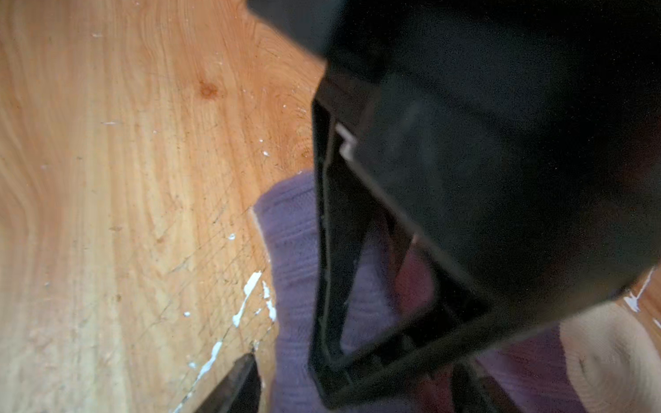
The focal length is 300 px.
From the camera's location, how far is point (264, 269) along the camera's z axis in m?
0.14

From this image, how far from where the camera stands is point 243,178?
0.552ft

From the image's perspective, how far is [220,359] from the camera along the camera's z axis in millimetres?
122

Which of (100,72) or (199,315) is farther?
(100,72)

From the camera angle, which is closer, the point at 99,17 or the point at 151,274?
the point at 151,274

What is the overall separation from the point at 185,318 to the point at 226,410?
6.3 cm

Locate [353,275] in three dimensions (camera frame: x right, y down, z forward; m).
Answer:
(0.007, 0.019, 0.088)

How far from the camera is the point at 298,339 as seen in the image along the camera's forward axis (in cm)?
10.0

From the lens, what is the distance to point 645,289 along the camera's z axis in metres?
0.20

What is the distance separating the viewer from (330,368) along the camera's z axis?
0.09 meters

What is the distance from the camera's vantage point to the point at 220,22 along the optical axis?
0.789 feet

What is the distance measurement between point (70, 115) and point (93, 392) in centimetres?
12.8

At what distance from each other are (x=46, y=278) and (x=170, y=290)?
0.04 metres

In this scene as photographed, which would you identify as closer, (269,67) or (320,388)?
(320,388)

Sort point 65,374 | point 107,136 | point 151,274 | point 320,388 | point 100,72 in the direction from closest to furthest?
point 320,388 < point 65,374 < point 151,274 < point 107,136 < point 100,72

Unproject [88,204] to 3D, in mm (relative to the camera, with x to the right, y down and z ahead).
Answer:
(-106, -1, 143)

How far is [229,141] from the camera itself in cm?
18.0

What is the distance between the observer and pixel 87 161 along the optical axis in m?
0.15

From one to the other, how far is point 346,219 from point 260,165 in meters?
0.11

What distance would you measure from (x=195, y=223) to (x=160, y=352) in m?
0.05

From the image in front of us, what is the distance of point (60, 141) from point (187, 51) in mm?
96

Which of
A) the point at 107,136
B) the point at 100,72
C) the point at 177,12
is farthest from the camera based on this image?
the point at 177,12

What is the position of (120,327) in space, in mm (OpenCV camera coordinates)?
(-78, 42, 121)
